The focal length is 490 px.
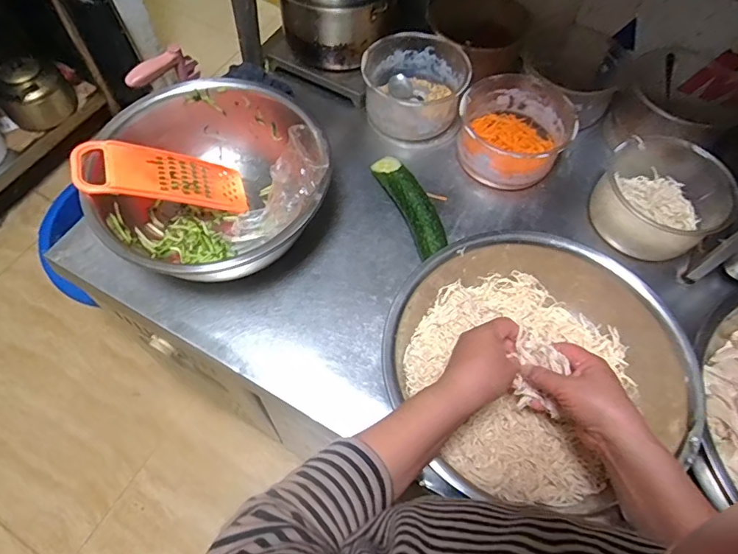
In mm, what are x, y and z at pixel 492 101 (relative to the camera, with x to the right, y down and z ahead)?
(213, -304, 863)

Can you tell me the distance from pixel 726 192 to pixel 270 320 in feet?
2.261

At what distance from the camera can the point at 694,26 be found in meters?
0.809

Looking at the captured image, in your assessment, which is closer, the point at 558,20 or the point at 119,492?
the point at 558,20

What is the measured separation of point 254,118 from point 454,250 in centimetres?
39.8

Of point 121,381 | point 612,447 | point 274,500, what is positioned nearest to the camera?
point 274,500

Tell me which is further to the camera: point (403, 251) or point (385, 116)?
point (385, 116)

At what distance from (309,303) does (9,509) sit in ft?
3.826

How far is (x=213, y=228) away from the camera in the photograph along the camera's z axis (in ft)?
2.507

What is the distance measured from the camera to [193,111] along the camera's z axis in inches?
31.03

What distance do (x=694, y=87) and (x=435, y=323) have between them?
25.13 inches

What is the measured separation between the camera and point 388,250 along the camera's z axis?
751 millimetres

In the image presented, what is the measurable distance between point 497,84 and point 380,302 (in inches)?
17.19

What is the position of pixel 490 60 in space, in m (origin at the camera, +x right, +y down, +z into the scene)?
(0.206, -0.368, 0.848)

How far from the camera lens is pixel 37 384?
1413 mm

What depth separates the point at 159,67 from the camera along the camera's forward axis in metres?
0.953

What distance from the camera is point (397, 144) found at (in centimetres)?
85.1

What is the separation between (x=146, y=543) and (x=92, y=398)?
0.439 m

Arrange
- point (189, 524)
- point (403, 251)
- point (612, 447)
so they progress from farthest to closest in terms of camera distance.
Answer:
point (189, 524) → point (403, 251) → point (612, 447)

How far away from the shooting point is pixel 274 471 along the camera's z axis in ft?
4.409

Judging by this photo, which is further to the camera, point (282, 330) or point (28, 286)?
point (28, 286)

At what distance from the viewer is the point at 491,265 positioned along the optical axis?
0.673 m

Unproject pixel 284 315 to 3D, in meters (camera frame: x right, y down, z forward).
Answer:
(-0.121, 0.055, 0.693)
